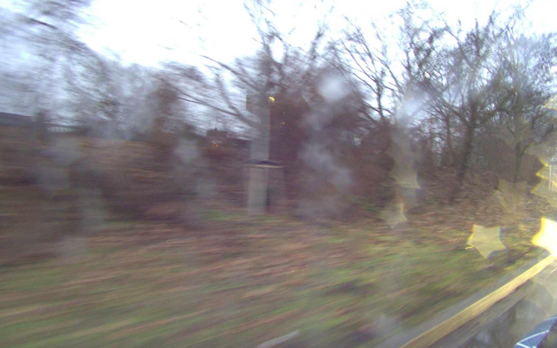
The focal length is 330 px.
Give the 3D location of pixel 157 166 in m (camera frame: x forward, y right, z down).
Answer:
(6.73, -2.51, -0.15)

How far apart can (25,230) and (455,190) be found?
1468 cm

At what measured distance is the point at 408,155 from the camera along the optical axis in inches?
566

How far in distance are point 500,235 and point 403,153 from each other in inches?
253

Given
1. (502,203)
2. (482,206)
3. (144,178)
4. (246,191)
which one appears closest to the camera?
(144,178)

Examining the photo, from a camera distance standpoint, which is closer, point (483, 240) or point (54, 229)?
point (54, 229)

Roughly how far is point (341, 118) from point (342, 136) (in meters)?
1.20

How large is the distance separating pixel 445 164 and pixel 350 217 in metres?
14.2

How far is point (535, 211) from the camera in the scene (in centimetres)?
1511

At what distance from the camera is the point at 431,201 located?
12.4 m

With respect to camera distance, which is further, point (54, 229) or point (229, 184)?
point (229, 184)

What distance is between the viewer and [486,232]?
30.6 feet

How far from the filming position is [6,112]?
722 centimetres

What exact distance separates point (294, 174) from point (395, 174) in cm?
685

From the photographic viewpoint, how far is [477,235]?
8.68 meters

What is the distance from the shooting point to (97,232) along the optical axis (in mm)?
4446

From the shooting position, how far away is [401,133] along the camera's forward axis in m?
14.6

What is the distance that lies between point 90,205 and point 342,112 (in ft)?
22.4

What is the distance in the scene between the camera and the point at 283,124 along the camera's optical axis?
934 cm

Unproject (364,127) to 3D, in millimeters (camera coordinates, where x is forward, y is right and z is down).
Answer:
(10773, 2755, -1425)

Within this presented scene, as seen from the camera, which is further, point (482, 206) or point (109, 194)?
point (482, 206)

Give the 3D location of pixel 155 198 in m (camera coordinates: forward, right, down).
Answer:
(5.75, -2.19, 0.42)

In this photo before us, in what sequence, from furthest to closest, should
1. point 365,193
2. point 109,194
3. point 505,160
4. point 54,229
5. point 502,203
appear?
point 505,160, point 502,203, point 365,193, point 109,194, point 54,229
